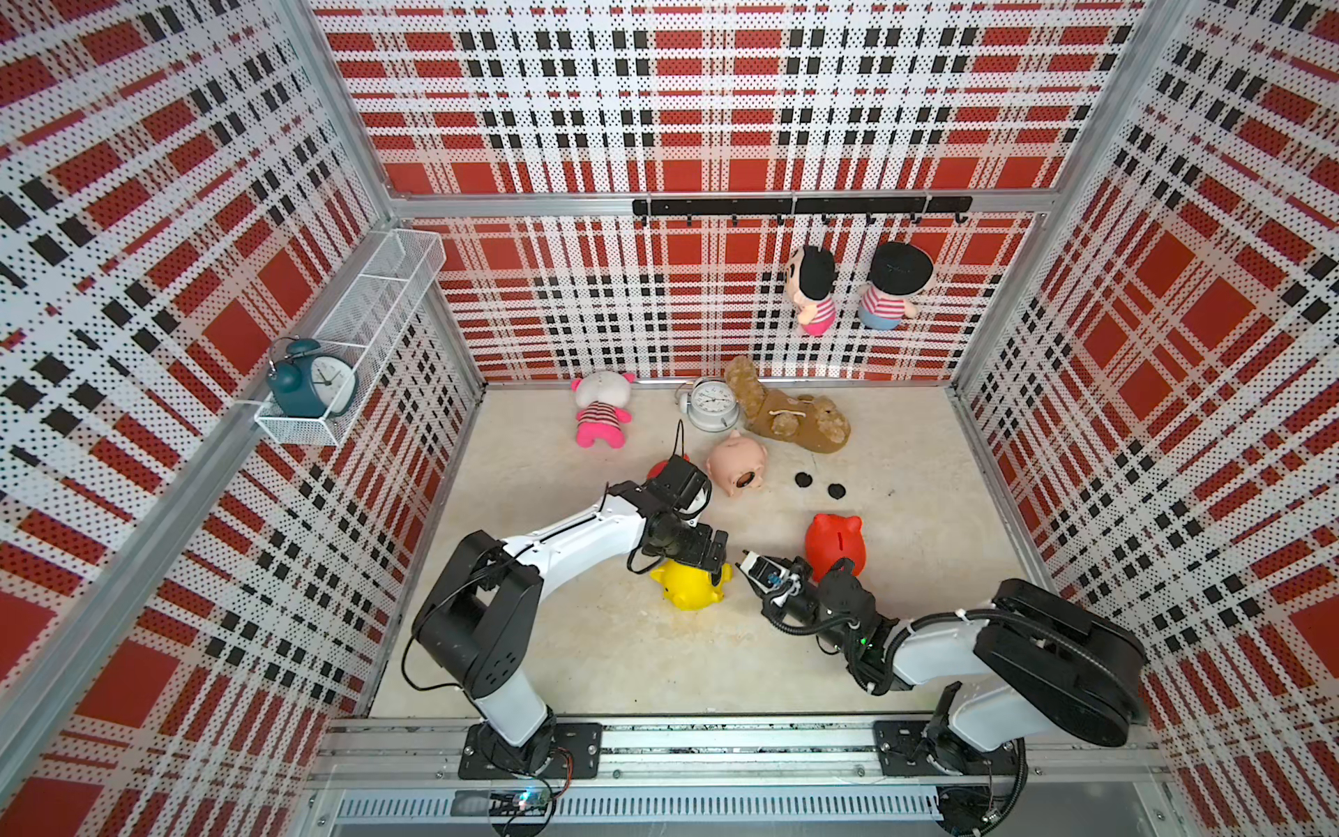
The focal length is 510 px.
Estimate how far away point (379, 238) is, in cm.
87.8
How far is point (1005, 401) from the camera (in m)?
1.12
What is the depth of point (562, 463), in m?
1.10
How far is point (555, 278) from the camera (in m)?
1.06
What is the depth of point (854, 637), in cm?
64.6
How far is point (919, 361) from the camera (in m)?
1.24
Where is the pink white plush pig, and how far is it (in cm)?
(602, 397), 113.1 cm
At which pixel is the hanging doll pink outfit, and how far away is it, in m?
(812, 277), 0.984 m
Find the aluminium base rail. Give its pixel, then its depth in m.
(655, 773), 0.748 m
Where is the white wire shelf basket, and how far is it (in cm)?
(317, 379), 65.0 cm
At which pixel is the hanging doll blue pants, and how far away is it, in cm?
(898, 270), 94.2 cm
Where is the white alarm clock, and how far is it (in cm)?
(709, 404), 114.4 cm
